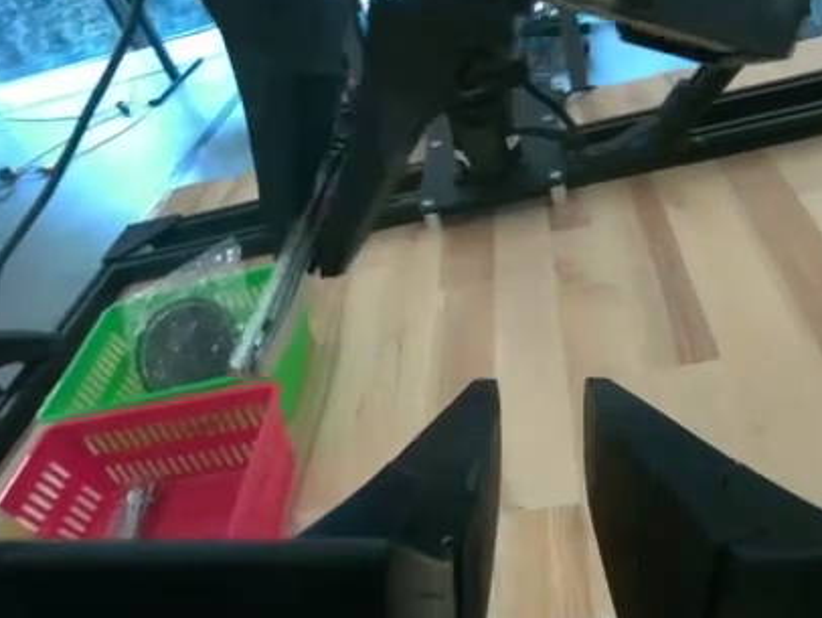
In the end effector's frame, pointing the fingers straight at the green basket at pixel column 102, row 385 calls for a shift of 0.272m to the left and 0.152m down.
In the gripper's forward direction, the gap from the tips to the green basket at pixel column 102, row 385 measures 0.293m.
